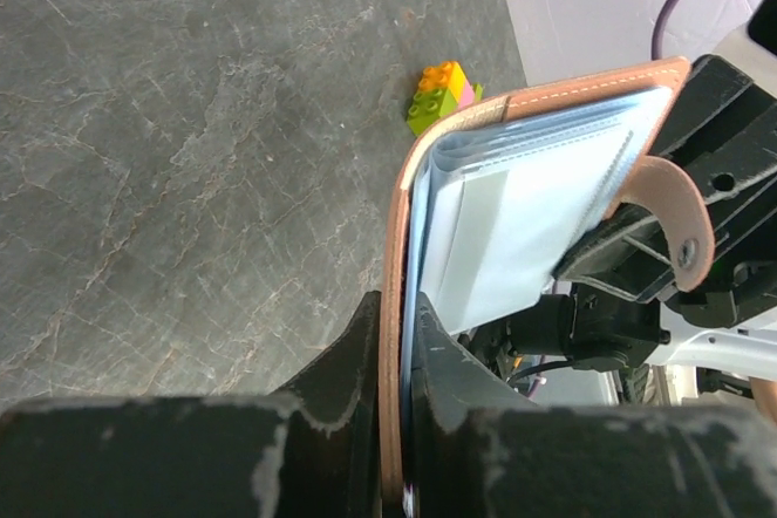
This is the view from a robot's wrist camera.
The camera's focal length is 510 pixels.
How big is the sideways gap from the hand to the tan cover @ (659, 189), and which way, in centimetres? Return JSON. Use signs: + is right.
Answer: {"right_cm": 9}
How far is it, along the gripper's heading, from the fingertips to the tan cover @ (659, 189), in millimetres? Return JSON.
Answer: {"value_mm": 40}
